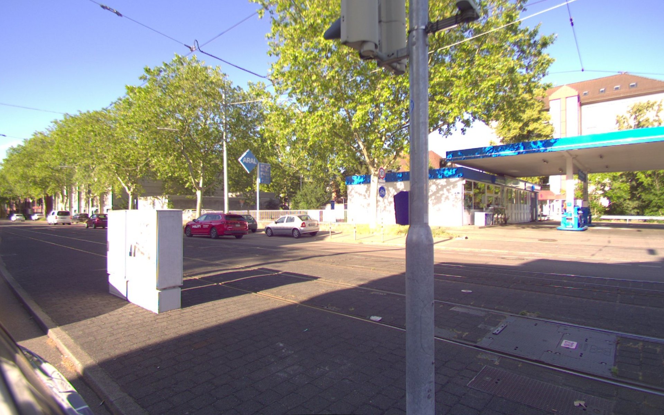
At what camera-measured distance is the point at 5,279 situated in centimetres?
760

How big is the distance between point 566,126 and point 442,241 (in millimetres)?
45014

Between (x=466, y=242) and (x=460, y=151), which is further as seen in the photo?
(x=460, y=151)

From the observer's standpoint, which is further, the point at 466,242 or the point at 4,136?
the point at 4,136

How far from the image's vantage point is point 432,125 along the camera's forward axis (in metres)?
1.92

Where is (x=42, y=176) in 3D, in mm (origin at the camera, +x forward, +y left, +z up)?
(56332, 46466, 4692)

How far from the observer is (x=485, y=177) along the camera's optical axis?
25995mm

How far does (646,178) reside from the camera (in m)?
35.4

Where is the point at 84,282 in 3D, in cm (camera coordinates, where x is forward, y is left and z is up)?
(693, 487, -148)

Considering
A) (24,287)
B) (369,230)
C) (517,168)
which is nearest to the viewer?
(24,287)

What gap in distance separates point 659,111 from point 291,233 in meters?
48.5

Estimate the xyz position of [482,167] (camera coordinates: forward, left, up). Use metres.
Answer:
(26.53, -11.94, 2.92)

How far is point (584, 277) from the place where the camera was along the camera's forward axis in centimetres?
679

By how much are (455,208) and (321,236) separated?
914 cm

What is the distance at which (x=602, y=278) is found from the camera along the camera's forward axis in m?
6.77

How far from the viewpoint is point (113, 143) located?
41804 millimetres

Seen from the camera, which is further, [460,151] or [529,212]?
[529,212]

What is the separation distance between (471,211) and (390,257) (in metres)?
16.1

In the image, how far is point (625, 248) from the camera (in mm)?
12610

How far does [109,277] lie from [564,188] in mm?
57201

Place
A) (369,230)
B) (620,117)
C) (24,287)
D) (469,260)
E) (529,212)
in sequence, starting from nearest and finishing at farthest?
(24,287), (469,260), (369,230), (529,212), (620,117)

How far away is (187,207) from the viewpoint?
47.2 meters

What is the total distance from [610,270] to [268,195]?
5298 centimetres
